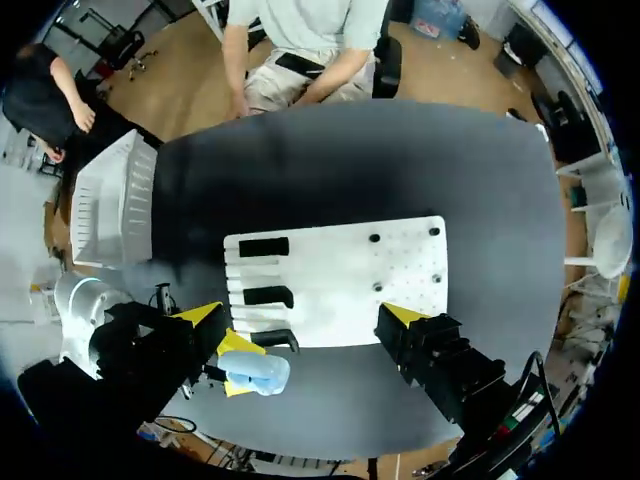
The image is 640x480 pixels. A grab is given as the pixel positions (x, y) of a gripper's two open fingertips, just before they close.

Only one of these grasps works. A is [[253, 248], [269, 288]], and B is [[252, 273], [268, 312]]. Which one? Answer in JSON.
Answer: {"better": "B", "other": "finger_hits_object"}

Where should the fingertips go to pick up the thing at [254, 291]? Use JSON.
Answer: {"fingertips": [[242, 286], [304, 297]]}

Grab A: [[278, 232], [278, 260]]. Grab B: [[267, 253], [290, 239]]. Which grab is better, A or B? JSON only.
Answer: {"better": "A", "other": "too_narrow"}

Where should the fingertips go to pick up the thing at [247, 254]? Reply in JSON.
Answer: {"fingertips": [[267, 230], [269, 263]]}

